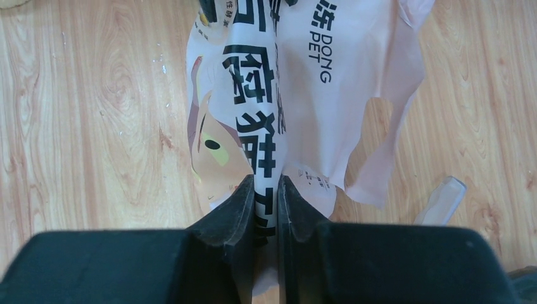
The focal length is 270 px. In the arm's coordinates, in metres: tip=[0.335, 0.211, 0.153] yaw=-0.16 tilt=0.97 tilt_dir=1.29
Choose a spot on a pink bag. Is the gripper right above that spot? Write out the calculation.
Pink bag: at (289, 64)
Spot straight below the gripper: (254, 183)
Offset right in the picture ≈ 0.019 m
Offset up in the picture ≈ 0.065 m
Picture right, in the arm's axes = (cos(yaw), sin(yaw)) = (cos(-0.16), sin(-0.16)) = (0.987, -0.159)
Picture up, in the arm's axes = (-sin(yaw), cos(yaw)) = (0.159, 0.987)
Move = offset right * picture right + offset up * picture up = 0.019 * (0.987, -0.159) + 0.065 * (0.159, 0.987) = (0.029, 0.061) m
New position = tip + move = (0.335, 0.211) + (0.029, 0.061) = (0.364, 0.272) m
Length of the move = sqrt(0.029^2 + 0.061^2) = 0.068 m
Lined up (within 0.02 m)? 0.068 >= 0.02, so no
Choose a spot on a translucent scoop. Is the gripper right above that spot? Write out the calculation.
Translucent scoop: at (448, 194)
Spot straight below the gripper: (254, 183)
Offset right in the picture ≈ 0.218 m
Offset up in the picture ≈ -0.019 m
Picture right, in the arm's axes = (cos(yaw), sin(yaw)) = (cos(-0.16), sin(-0.16)) = (0.987, -0.159)
Picture up, in the arm's axes = (-sin(yaw), cos(yaw)) = (0.159, 0.987)
Move = offset right * picture right + offset up * picture up = 0.218 * (0.987, -0.159) + (-0.019) * (0.159, 0.987) = (0.212, -0.053) m
New position = tip + move = (0.335, 0.211) + (0.212, -0.053) = (0.547, 0.158) m
Length of the move = sqrt(0.212^2 + (-0.053)^2) = 0.219 m
Lined up (within 0.02 m)? 0.219 >= 0.02, so no
